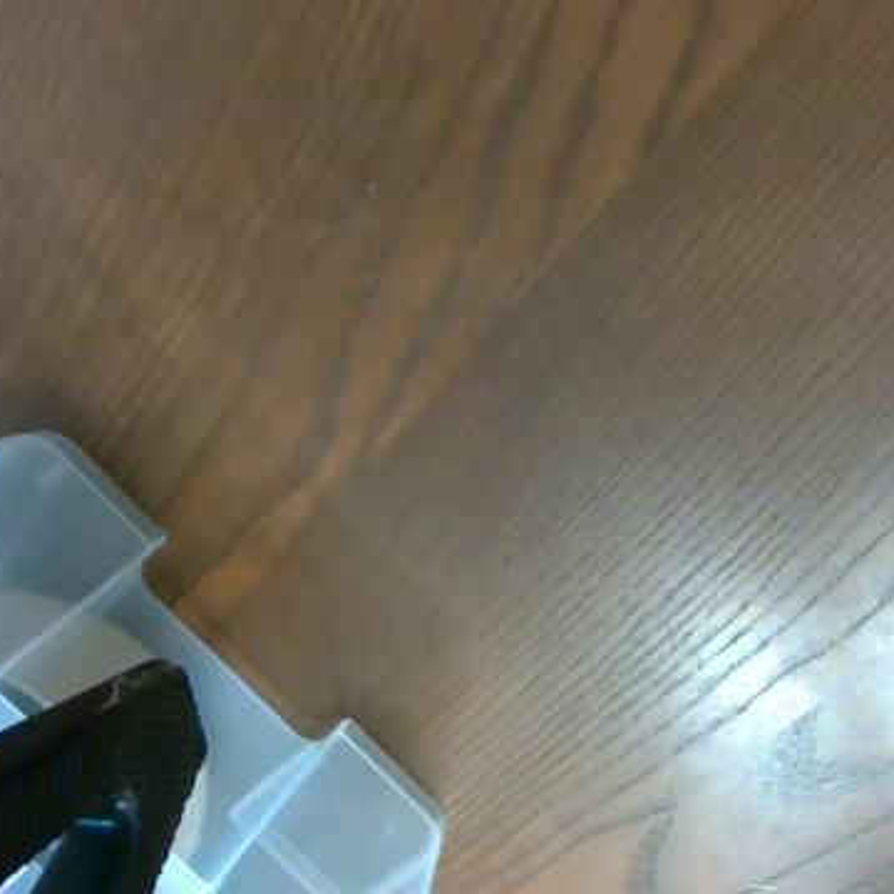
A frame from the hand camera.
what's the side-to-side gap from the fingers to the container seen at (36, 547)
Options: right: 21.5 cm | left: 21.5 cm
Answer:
left: 21.5 cm
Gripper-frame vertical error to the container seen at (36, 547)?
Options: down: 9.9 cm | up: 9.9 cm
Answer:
down: 9.9 cm
